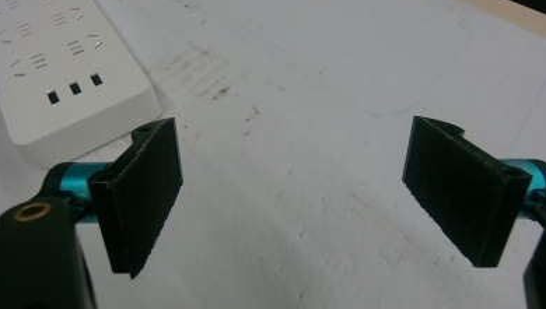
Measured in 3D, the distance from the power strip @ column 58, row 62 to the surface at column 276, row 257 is 19.9 centimeters.
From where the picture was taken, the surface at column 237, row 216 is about 18.3 centimeters away.
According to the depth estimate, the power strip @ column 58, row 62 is 20.8 centimeters from the camera.
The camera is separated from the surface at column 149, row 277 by 16.3 centimeters.
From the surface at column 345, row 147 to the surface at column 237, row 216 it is 8.8 centimeters.
